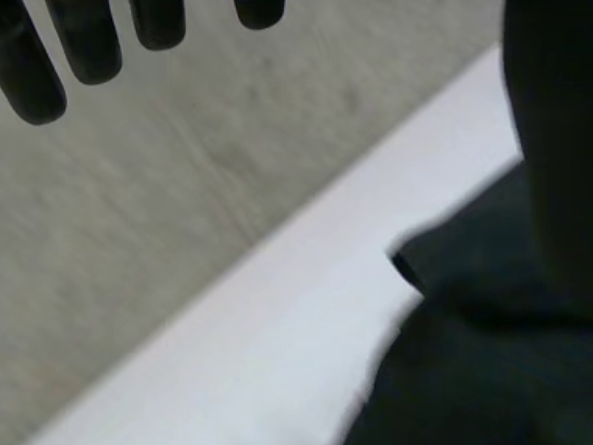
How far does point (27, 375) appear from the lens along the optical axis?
2.046 ft

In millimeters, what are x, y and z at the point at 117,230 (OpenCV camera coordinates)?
(-195, 9, 660)

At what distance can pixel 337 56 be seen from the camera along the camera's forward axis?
0.779 m

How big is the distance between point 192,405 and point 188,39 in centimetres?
39.7

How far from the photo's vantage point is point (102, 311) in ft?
2.154

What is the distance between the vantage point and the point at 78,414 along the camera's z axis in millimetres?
627

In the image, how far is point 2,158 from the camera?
0.600 metres

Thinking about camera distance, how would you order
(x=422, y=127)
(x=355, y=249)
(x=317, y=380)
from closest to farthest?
(x=317, y=380), (x=355, y=249), (x=422, y=127)

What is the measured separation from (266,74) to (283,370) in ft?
1.236

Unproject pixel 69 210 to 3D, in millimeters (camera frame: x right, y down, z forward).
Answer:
(-239, -13, 634)

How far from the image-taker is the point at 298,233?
0.699 meters

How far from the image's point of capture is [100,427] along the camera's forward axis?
1.927 feet

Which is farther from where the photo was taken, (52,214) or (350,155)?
(350,155)

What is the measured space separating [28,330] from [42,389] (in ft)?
0.218

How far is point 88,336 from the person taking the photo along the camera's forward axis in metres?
0.651

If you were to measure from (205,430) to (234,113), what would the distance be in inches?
14.56

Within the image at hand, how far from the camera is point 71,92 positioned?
628mm

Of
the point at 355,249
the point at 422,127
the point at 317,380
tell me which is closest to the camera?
the point at 317,380

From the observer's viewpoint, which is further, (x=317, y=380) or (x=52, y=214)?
(x=52, y=214)

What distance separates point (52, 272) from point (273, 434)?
0.315 m

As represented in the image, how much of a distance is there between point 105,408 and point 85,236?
180 millimetres

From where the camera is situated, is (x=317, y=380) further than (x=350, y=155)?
No

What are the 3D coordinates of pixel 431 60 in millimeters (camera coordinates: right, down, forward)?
(183, -221, 848)
